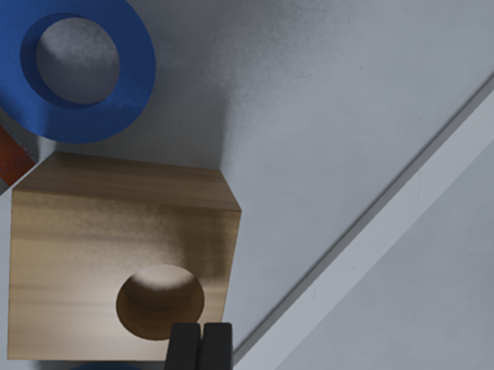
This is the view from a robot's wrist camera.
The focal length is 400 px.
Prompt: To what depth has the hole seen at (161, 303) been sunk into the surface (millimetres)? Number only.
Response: 17

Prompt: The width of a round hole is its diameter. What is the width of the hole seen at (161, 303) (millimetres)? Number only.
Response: 29

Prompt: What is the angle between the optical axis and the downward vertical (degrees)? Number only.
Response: 21

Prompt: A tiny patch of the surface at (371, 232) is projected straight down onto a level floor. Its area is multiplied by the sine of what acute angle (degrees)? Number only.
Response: 90

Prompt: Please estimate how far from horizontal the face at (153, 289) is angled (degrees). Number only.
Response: 0

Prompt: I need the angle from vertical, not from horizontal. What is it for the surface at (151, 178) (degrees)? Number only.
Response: 0

